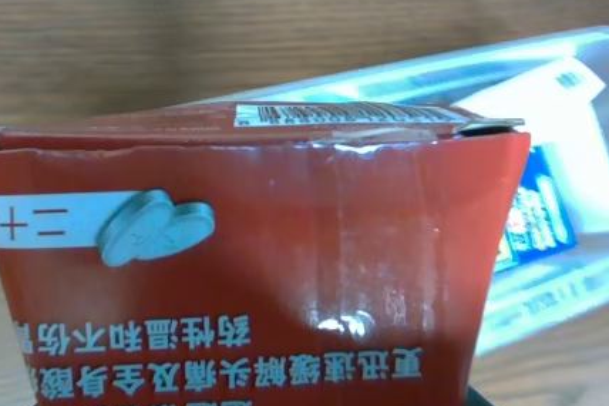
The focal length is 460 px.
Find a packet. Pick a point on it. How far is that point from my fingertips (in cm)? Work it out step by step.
Where the fingertips would meet: at (245, 357), depth: about 9.5 cm
Packet: at (242, 244), depth: about 5.6 cm
Forward = object depth - fingertip depth = 5.6 - 9.5 = -3.9 cm
Right of the fingertips: about 0.0 cm
Down from the fingertips: about -2.8 cm
Total distance = sqrt(forward^2 + right^2 + down^2) = sqrt((-3.9)^2 + 0.0^2 + (-2.8)^2) = 4.8 cm
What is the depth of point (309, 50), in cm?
31.7
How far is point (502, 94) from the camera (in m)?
0.246
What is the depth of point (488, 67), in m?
0.246
